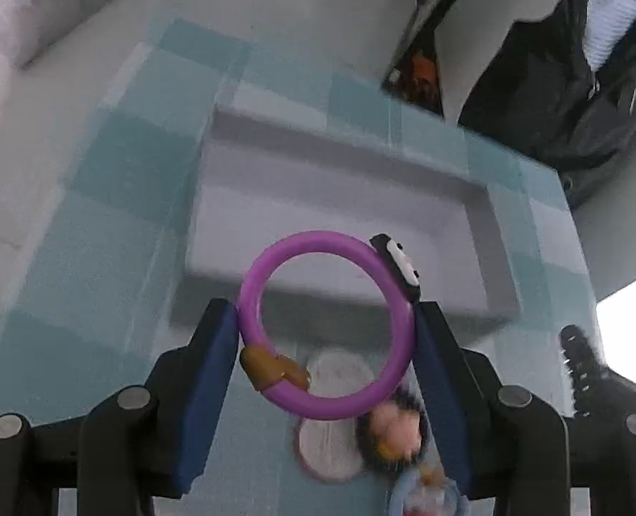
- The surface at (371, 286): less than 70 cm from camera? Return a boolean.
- true
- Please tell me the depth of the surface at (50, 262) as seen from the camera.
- 19.7 cm
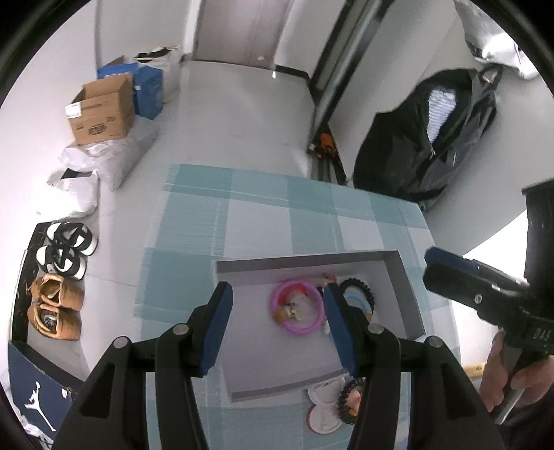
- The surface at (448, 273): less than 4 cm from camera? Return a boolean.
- false
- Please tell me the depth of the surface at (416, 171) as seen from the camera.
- 37.3 cm
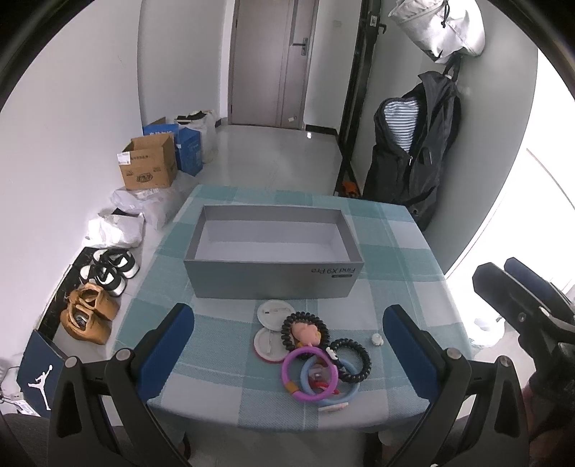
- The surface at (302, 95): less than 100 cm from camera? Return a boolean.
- false
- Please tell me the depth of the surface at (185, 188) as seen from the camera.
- 101.1 cm
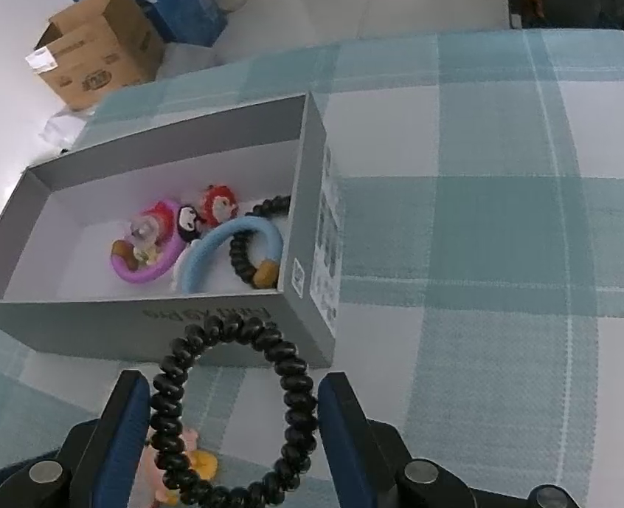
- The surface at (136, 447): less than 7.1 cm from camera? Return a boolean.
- false
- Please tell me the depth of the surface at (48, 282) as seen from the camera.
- 24.3 cm
